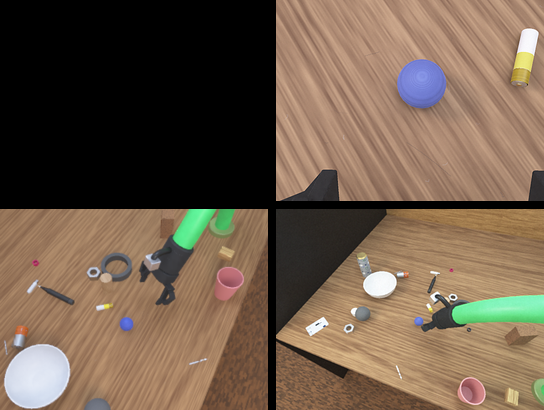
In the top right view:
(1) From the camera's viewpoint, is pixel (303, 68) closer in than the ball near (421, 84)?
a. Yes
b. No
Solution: b.
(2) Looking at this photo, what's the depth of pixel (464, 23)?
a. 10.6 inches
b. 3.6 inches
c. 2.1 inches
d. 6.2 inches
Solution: a.
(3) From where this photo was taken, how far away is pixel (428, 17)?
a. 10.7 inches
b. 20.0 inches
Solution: a.
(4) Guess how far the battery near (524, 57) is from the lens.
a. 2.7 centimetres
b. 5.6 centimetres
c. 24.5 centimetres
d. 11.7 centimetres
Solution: c.
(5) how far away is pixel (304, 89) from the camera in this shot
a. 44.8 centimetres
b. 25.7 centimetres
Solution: b.
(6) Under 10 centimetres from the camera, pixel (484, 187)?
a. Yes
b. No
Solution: b.
